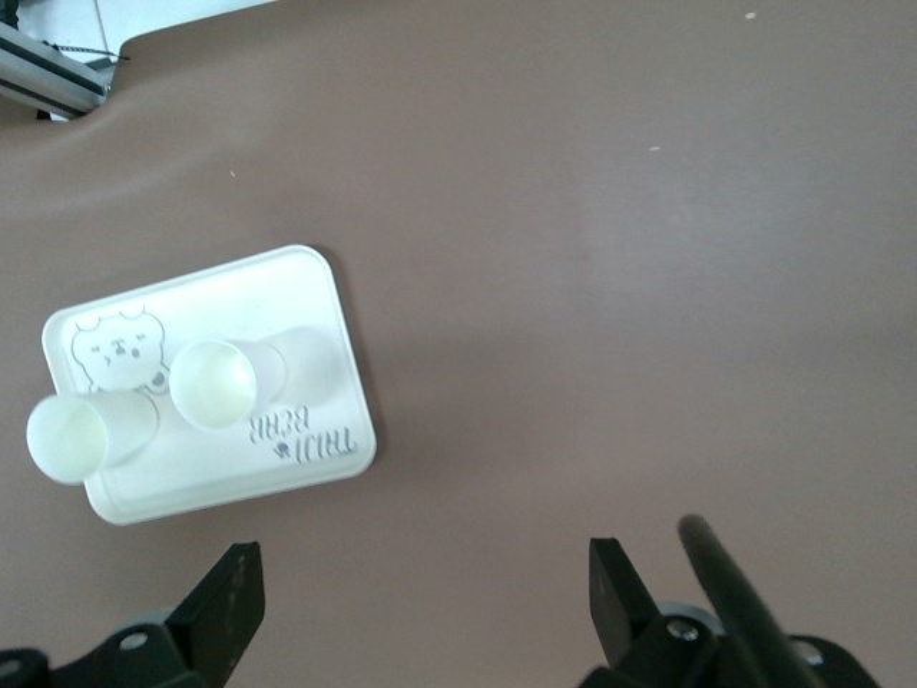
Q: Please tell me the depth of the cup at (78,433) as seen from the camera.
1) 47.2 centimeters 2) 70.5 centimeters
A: 1
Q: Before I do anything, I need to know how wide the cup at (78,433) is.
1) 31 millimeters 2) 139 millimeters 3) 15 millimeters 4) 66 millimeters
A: 4
